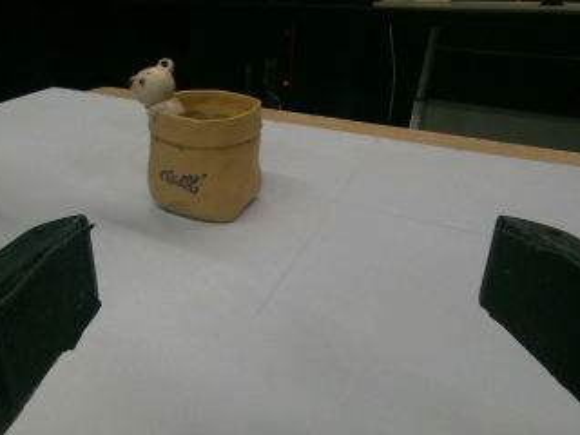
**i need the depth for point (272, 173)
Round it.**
roughly 14in

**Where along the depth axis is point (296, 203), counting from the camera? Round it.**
roughly 12in

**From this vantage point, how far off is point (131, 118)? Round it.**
roughly 19in

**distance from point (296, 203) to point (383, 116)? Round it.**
roughly 58in

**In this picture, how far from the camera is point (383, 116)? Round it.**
roughly 66in

